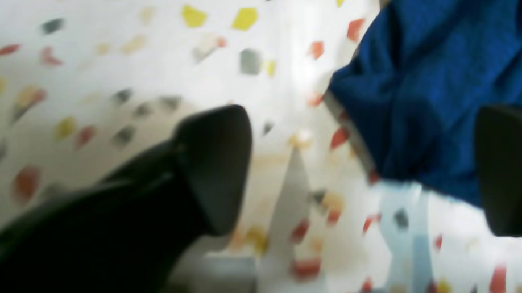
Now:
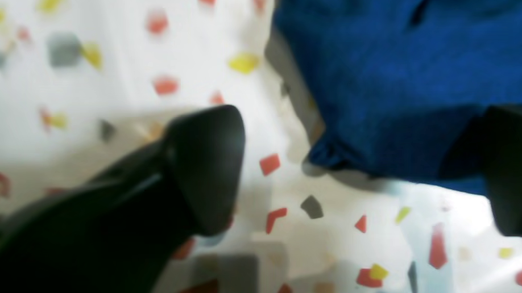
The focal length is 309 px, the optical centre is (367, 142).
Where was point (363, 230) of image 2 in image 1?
[440, 245]
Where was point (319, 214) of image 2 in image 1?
[407, 224]
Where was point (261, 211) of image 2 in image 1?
[363, 210]
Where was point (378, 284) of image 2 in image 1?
out of view
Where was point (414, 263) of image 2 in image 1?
[478, 285]
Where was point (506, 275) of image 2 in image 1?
out of view
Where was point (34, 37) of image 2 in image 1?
[231, 48]
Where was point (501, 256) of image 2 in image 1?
out of view
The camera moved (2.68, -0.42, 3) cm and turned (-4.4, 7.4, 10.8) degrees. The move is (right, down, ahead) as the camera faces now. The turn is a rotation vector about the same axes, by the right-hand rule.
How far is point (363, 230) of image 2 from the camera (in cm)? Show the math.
Same point in image 1: (440, 245)
Lens distortion: small
Without the rotation = (440, 245) rotated by (4.4, -7.4, -10.8) degrees = (413, 206)
Shift in x = 413 - 363 = 50 px
Pixels from centre = 413 - 367 = 46 px
Depth = (focal length · move right - pixels from centre · move ahead) / shift = (309 · 2.68 - 46 · 3) / 50 = (828.12 - 138) / 50 = 690.12 / 50 = 13.8 cm
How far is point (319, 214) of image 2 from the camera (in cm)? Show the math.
Same point in image 1: (407, 224)
Lens distortion: small
Without the rotation = (407, 224) rotated by (4.4, -7.4, -10.8) degrees = (379, 193)
Shift in x = 379 - 319 = 60 px
Pixels from centre = 379 - 367 = 12 px
Depth = (focal length · move right - pixels from centre · move ahead) / shift = (309 · 2.68 - 12 · 3) / 60 = (828.12 - 36) / 60 = 792.12 / 60 = 13.2 cm
